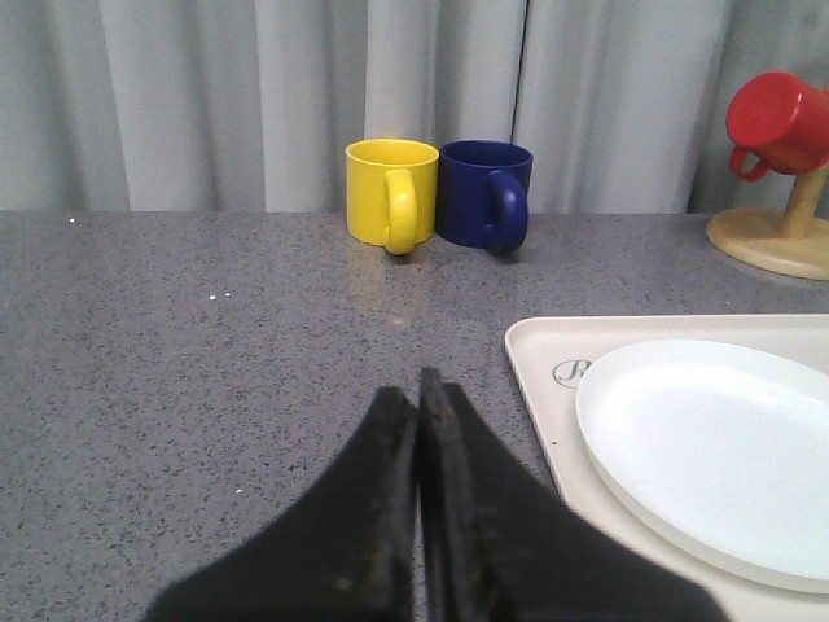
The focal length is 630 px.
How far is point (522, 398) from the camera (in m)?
0.403
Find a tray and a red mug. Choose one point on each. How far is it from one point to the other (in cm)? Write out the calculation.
Tray: at (551, 350), depth ≈ 44.9 cm
Red mug: at (779, 113), depth ≈ 51.3 cm
Gap in the image plane ≈ 26.8 cm
Depth gap = 51.3 - 44.9 = 6.4 cm
Total distance = sqrt(gap in the image plane^2 + depth gap^2) = sqrt(26.8^2 + 6.4^2) = 27.6 cm
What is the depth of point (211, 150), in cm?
66.3
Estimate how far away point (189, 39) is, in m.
0.605
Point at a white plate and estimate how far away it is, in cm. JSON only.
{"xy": [706, 433], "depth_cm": 37.5}
